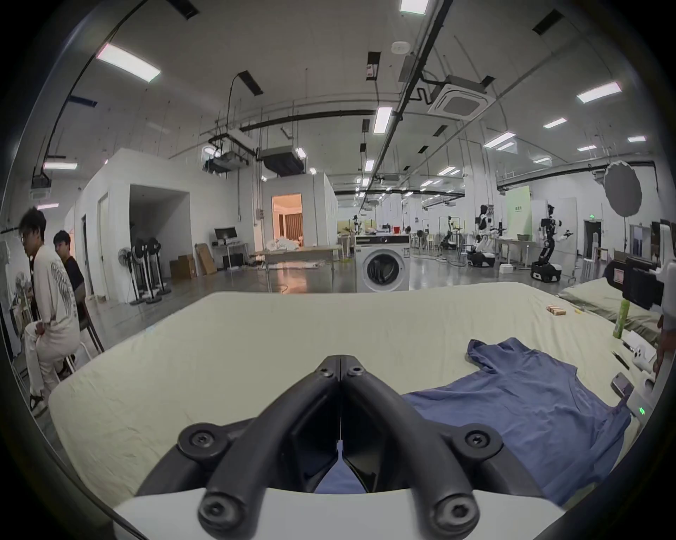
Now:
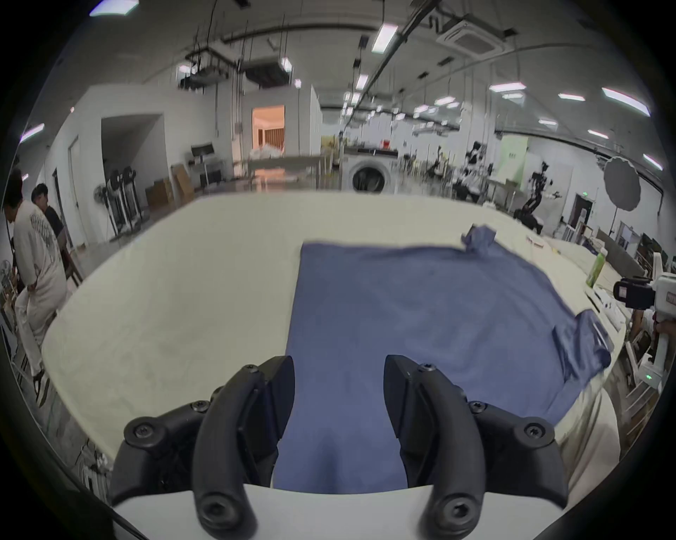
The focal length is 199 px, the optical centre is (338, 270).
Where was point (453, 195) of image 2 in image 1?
[469, 264]
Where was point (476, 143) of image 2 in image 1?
[483, 207]
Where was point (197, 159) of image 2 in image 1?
[220, 241]
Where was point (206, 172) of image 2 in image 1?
[229, 255]
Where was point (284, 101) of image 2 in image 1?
[300, 189]
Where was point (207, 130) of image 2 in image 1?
[230, 214]
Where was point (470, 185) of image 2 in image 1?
[484, 251]
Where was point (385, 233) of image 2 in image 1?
[397, 349]
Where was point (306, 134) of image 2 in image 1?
[322, 220]
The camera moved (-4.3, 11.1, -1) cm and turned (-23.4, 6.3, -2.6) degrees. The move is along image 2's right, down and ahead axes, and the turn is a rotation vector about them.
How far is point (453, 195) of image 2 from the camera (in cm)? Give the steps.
In image 1: (469, 264)
Lens distortion: too large to triangulate
Depth by eye ~ 442.8 cm
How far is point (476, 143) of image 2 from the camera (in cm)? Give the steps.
In image 1: (483, 207)
Lens distortion: too large to triangulate
Depth by eye ~ 341.0 cm
